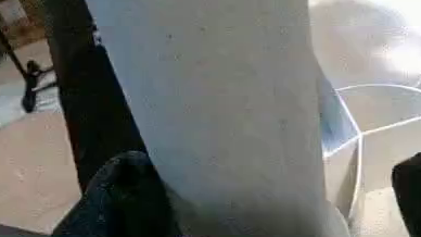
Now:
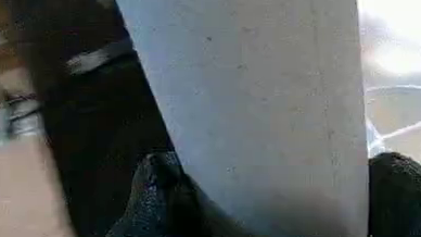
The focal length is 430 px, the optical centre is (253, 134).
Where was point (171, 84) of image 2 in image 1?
moved
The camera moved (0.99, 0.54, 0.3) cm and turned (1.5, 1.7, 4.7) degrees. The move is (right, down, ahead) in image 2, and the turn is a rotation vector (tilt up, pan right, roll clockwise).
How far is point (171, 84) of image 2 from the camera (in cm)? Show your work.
Match in image 1: it moved, so can't triangulate
Depth by eye: about 7.3 cm
